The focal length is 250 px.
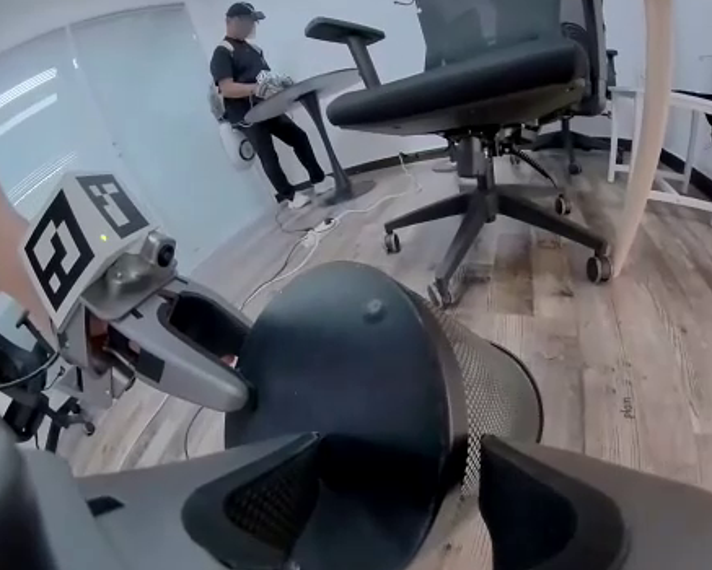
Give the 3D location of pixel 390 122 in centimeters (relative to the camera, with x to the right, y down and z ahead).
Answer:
(5.2, -29.5, 41.4)

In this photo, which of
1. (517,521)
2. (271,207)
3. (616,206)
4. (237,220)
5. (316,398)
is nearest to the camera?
(517,521)

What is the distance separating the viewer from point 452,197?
68.4 centimetres

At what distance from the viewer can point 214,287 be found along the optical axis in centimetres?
130.3

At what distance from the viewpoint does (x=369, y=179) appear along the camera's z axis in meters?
1.934

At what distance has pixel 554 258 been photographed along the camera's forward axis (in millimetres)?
538

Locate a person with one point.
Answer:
[254, 72]

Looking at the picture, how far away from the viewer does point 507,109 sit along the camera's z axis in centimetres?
31.9

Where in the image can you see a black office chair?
(483,56)

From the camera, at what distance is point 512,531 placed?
5.4 cm

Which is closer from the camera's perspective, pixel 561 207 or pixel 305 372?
pixel 305 372

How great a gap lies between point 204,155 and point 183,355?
2.516 meters

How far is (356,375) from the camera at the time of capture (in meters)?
0.109

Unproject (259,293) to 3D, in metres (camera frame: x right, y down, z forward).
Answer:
(-0.384, 0.030, 0.984)

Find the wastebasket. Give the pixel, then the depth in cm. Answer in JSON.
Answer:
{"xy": [367, 383], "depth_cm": 10.4}

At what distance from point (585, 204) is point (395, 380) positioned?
3.570 feet

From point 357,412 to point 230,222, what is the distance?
2.491m

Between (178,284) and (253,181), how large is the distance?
258.2 centimetres

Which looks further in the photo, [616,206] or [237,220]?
[237,220]

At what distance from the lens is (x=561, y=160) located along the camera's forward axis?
1.138m
